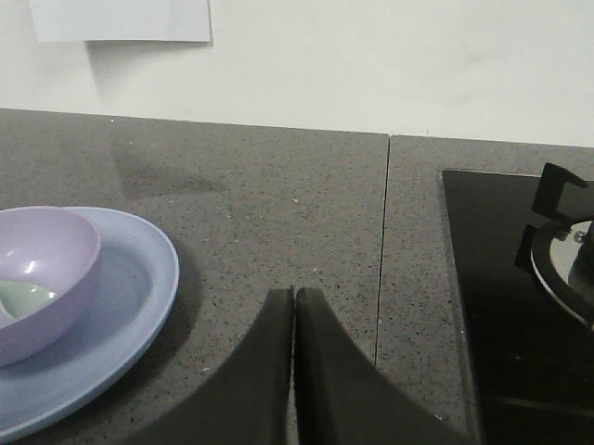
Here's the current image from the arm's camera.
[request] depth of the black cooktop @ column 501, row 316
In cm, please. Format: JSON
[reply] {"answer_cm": 32.2}
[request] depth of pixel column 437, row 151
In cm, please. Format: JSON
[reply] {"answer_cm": 57.2}
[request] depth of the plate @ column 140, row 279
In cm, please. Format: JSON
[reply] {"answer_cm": 34.8}
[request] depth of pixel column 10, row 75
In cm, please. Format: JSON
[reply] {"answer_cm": 70.3}
